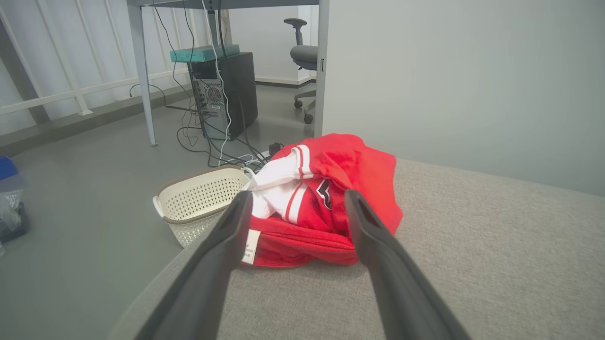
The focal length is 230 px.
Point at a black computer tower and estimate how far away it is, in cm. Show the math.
Location: (236, 67)
Edge pixels: (220, 57), (233, 139)
Apparent span = sqrt((233 - 220)**2 + (139 - 57)**2) = 83 px
Actual span ~ 39.4 cm
Distance = focal length * actual span / apparent span = 230 * 39.4 / 83 = 109.2 cm
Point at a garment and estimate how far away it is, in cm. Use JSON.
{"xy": [289, 211], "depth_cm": 21.7}
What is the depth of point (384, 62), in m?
0.59
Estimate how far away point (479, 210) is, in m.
0.29
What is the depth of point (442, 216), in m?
0.28
